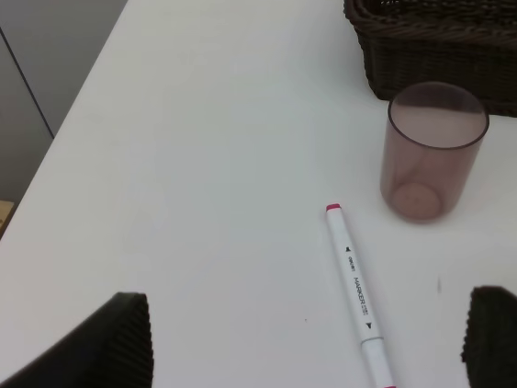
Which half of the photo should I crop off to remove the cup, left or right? Right.
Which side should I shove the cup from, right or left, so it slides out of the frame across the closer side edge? Left.
